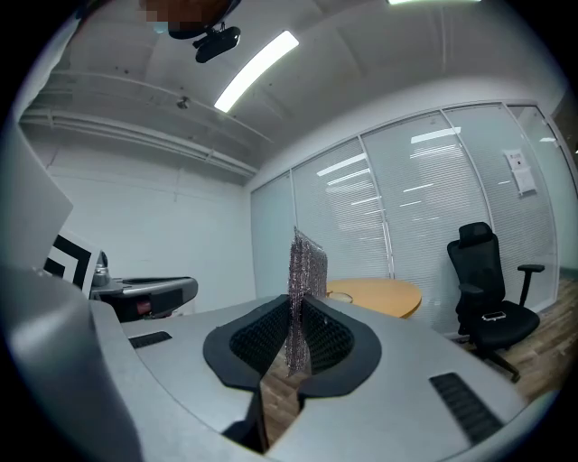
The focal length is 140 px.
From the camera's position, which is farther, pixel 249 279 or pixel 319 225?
pixel 249 279

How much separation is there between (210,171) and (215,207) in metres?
0.674

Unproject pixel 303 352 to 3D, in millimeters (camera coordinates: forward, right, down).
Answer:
(98, 9, 110)

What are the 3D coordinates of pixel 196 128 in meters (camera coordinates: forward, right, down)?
(1.705, -1.638, -1.703)

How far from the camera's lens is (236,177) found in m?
2.460

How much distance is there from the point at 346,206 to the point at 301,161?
0.860 m

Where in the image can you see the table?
(378, 296)

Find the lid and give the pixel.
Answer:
(341, 298)

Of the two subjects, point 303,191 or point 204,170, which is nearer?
point 303,191

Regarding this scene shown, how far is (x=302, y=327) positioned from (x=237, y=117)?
2.778 m

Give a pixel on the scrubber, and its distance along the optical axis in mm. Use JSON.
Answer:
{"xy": [306, 270], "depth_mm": 117}

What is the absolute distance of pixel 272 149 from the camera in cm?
211.0

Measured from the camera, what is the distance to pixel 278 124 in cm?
206.5

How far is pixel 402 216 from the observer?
0.994 meters

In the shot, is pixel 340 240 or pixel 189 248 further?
pixel 189 248

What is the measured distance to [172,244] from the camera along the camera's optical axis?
1.533 metres

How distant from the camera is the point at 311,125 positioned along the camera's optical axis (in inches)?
64.04

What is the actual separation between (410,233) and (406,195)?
32.7 centimetres

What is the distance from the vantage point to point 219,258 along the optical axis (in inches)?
79.36

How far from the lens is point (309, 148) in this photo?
163.2 cm
